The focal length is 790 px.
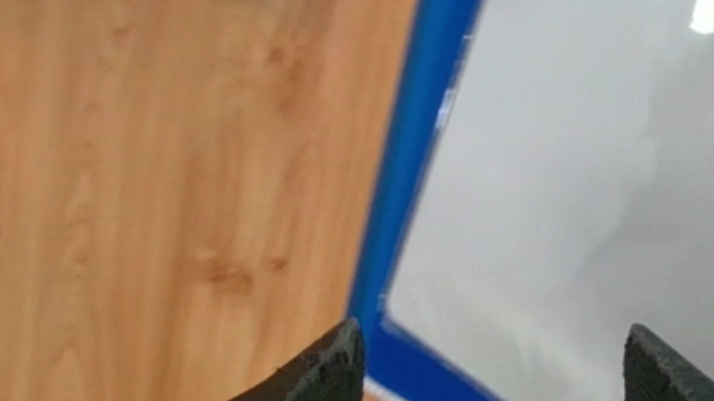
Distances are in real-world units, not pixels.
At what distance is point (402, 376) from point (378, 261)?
41 millimetres

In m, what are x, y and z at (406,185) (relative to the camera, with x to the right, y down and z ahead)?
(0.017, -0.005, 0.264)

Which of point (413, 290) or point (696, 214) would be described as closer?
point (696, 214)

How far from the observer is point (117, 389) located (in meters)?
0.388

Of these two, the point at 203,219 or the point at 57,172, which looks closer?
the point at 203,219

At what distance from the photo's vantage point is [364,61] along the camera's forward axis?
0.274 m

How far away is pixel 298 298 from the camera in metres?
0.305

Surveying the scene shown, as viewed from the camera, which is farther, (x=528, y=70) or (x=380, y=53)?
(x=380, y=53)

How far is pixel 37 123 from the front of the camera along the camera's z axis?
408mm

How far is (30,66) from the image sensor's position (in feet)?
1.332

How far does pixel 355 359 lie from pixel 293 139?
0.577 ft

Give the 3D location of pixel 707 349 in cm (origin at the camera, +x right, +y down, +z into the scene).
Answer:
(9.4, 4.0, 19.9)

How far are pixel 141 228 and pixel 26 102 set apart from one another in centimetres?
10.0

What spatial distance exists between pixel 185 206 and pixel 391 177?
0.111 m

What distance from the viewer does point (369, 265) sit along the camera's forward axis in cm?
27.9

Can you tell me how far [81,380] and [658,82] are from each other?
318mm

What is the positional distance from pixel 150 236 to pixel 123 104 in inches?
2.27

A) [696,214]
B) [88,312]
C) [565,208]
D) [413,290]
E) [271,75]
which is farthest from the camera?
[88,312]

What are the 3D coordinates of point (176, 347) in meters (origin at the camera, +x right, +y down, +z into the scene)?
(-0.076, 0.064, 0.356)

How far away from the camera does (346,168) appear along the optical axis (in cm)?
28.3

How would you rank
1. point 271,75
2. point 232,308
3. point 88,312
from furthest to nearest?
point 88,312, point 232,308, point 271,75

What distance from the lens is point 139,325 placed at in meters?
0.371

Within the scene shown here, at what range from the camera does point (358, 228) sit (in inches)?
11.12
